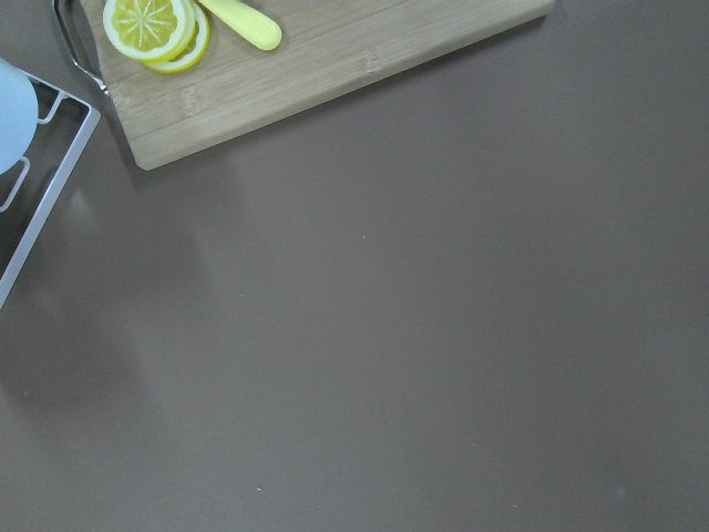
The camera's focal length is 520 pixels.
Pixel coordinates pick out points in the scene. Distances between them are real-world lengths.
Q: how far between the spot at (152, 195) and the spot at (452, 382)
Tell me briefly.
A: My estimate is 26.4 cm.
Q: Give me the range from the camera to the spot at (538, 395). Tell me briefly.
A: I'd estimate 38.2 cm.
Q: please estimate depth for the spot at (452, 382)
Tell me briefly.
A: I'd estimate 38.2 cm.
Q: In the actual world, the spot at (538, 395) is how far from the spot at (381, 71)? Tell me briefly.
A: Roughly 26.4 cm.
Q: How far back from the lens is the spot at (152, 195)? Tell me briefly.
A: 38.6 cm.
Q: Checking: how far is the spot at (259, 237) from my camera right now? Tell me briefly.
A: It's 38.5 cm away.
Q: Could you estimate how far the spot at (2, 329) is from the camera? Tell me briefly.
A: Estimated at 38.2 cm.
